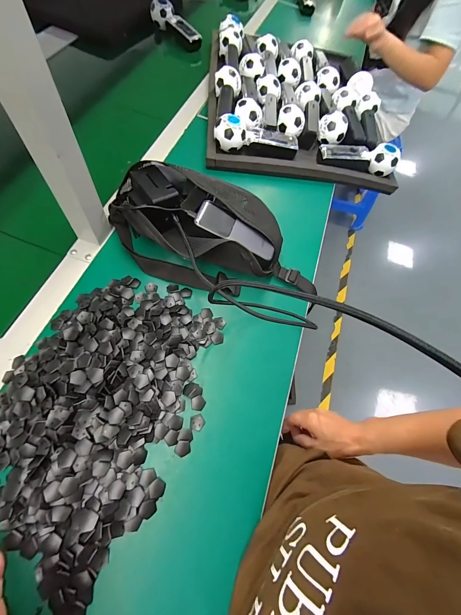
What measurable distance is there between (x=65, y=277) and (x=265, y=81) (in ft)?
1.971

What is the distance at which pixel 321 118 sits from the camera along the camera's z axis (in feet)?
1.946

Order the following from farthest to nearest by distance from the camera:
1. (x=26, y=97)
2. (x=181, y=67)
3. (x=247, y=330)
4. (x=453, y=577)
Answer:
(x=181, y=67)
(x=247, y=330)
(x=26, y=97)
(x=453, y=577)

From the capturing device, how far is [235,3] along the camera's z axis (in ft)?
3.277

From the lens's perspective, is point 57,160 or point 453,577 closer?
point 453,577

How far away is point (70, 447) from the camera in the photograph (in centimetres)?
30.4

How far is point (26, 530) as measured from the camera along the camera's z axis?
0.275m

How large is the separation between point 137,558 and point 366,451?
0.996 ft

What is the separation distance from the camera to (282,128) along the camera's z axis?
0.580 metres

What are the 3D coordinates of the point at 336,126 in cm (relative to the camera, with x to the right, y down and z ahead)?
(22.8, -38.9, 58.0)

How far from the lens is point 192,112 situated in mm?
626

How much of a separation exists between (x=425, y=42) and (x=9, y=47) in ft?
4.030

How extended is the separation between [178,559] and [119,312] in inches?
11.78

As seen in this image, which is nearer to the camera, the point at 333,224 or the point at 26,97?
the point at 26,97

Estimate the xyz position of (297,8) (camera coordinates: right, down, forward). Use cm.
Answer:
(24.9, -110.5, 99.8)

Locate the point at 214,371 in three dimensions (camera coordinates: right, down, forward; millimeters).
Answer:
(-23, 90, 377)

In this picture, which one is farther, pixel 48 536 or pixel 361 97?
pixel 361 97

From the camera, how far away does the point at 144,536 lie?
293 mm

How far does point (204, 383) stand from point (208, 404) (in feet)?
0.090

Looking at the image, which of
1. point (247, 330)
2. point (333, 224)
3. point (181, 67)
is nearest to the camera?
point (247, 330)

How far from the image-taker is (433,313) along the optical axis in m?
0.954

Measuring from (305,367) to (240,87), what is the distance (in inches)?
38.26

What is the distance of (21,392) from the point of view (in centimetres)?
31.9
